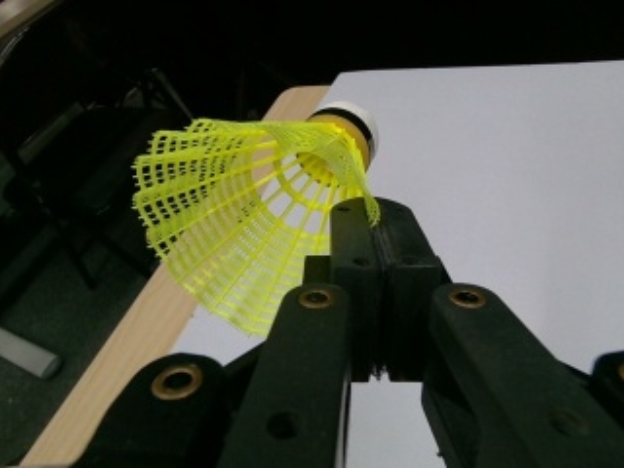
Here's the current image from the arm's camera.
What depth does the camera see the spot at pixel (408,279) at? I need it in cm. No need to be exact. 8 cm from the camera.
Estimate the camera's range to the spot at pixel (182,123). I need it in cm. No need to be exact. 119 cm or so.
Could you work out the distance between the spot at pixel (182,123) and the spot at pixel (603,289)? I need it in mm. approx 1118 mm
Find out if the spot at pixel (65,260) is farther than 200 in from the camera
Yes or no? no
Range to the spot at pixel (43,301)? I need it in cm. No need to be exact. 151 cm, roughly.
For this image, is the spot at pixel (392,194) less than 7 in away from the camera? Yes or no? no
